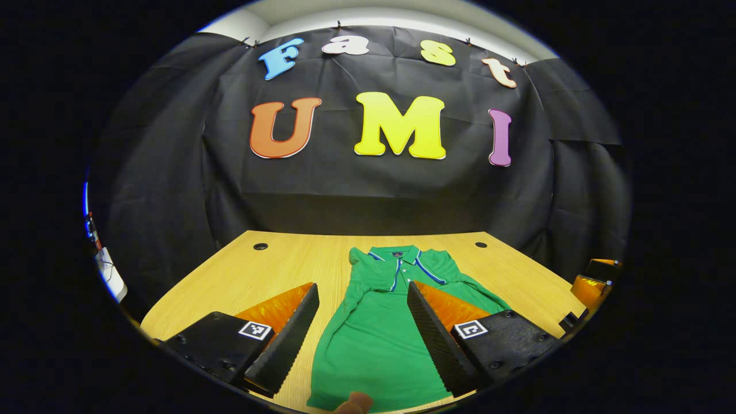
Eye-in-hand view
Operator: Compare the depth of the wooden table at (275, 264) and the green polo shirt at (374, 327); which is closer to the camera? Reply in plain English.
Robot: The closer one is the green polo shirt.
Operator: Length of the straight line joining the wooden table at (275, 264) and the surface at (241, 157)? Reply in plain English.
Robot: Close to 19.8 inches.
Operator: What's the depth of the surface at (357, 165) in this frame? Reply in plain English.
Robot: I'd say 24.7 inches.
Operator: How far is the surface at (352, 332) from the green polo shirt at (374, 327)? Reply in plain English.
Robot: Looks like 1.6 inches.
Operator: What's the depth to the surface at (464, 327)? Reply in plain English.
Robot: That's 2.5 inches.
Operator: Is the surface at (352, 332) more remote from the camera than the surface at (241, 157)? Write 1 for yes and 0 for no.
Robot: 0
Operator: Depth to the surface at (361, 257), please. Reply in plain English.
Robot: I'd estimate 19.8 inches.
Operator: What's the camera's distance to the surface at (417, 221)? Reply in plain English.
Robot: Somewhere near 27.1 inches.
